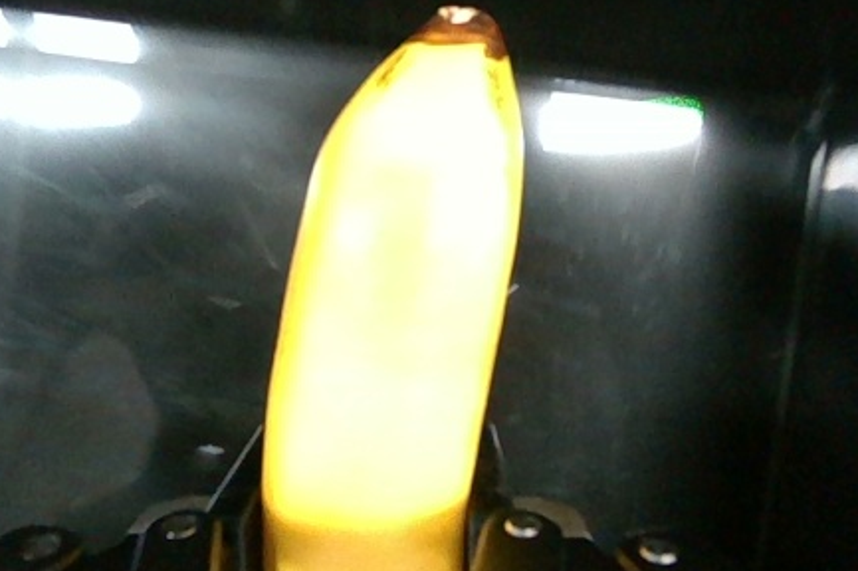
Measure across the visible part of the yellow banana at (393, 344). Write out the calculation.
True size ≈ 3.5 cm
Edges: (282, 326), (491, 360)
Size in pixels = √((491 - 282)² + (360 - 326)²) = 212 px
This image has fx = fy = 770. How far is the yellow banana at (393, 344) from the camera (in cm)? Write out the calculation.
Depth = focal length × true size / size in pixels = 770 × 3.5 / 212 = 12.7 cm
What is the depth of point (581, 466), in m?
0.201
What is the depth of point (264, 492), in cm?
13.0
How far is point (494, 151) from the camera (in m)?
0.121
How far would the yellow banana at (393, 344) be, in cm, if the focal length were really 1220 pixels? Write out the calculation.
Depth = focal length × true size / size in pixels = 1220 × 3.5 / 212 = 20.1 cm
